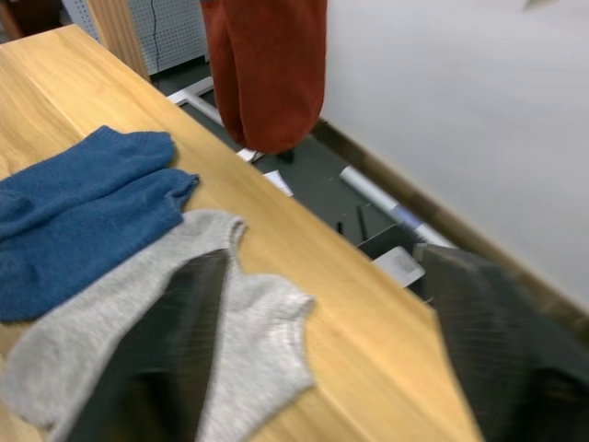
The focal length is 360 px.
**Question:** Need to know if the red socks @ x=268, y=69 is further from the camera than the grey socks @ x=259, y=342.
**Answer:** yep

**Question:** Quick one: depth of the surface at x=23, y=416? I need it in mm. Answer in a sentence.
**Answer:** The estimated depth of the surface at x=23, y=416 from the camera is 216 mm.

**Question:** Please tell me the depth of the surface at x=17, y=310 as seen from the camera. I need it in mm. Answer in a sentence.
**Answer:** The scene depth at the surface at x=17, y=310 is 246 mm.

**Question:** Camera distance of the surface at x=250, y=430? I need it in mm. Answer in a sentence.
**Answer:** From the lens, the surface at x=250, y=430 is about 210 mm away.

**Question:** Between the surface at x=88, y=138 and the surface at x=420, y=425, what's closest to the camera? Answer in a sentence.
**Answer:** Between the surface at x=88, y=138 and the surface at x=420, y=425, the one more in the foreground is the surface at x=420, y=425.

